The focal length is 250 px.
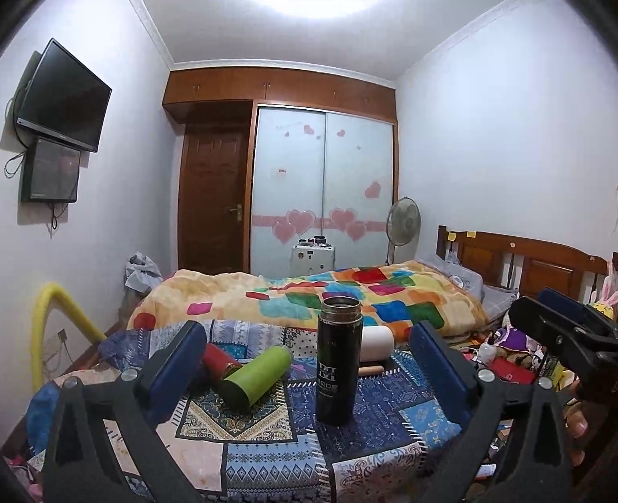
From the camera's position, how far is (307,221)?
2.377m

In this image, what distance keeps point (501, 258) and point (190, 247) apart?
3074 mm

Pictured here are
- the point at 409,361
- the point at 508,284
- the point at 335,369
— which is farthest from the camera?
the point at 508,284

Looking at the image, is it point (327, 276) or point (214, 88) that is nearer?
point (327, 276)

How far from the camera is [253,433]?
11.44 inches

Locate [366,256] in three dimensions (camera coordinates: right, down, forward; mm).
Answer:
(592, 47, 2508)

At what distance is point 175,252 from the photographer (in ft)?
8.967

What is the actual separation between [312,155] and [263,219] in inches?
31.31

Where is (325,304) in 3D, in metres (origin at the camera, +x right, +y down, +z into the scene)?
(0.021, 0.071, 0.321)

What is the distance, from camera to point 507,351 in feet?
2.284

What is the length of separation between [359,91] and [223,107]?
1.476 meters

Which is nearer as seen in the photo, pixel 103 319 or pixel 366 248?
pixel 103 319

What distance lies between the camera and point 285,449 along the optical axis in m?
0.264

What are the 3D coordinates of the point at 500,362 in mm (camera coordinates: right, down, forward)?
(743, 427, 664)

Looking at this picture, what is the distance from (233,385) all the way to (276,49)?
2629 millimetres

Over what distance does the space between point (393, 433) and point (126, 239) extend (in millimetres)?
2114

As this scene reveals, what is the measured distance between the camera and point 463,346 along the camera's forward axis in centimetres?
86.9

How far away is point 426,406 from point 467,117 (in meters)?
1.871

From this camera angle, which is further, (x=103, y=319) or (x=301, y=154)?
(x=301, y=154)

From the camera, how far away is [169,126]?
224.6 cm

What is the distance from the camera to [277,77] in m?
2.061

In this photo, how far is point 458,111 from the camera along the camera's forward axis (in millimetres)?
1420

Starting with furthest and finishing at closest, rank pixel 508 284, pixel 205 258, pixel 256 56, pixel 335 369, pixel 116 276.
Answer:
pixel 205 258 > pixel 256 56 > pixel 116 276 > pixel 508 284 > pixel 335 369
